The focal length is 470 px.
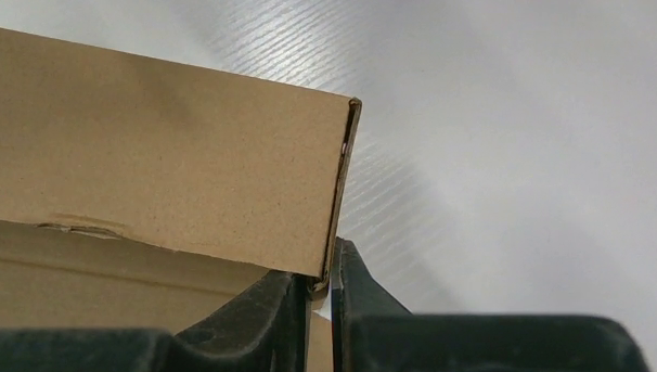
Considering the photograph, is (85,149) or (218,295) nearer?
(85,149)

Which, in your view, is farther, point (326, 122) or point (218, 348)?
point (326, 122)

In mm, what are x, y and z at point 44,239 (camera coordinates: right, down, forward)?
(-109, 21, 183)

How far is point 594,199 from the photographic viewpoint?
22.6 centimetres

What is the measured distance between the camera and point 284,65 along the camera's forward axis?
0.23 meters

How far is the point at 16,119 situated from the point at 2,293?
0.10 meters

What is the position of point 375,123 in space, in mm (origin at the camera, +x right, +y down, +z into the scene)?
(23, -30, 225)

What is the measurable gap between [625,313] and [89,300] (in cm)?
23.0

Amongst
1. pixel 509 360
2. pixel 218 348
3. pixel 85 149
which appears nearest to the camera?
pixel 509 360

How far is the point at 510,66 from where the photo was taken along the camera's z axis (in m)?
0.24

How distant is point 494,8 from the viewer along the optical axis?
24.9cm

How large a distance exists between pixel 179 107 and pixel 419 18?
16.6 cm

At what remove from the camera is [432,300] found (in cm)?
20.5

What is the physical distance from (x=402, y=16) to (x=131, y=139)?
0.567ft

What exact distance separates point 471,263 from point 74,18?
0.22 metres

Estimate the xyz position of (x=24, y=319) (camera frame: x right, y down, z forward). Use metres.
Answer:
(-0.112, 0.049, 0.174)

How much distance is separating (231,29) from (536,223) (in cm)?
17.3

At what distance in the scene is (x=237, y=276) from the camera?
183 millimetres

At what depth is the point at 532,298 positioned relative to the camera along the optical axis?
0.687 ft

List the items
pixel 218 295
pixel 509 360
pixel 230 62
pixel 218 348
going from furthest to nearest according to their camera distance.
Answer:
pixel 230 62 > pixel 218 295 > pixel 218 348 > pixel 509 360

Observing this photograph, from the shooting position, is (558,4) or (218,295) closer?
(218,295)

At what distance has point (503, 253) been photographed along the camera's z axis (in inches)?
8.42

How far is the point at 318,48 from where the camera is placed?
23.3 centimetres
